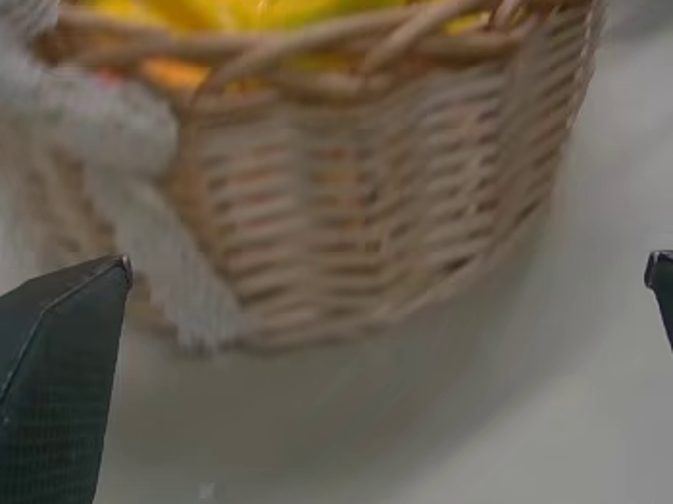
Q: How much distance separates the camera from the surface at (204,385)?
A: ~229 mm
Q: which is nearer, the surface at (12,189) or the surface at (52,149)
A: the surface at (52,149)
Q: What distance is there between the surface at (52,149) and the basket located at (343,164)?
A: ~62 mm
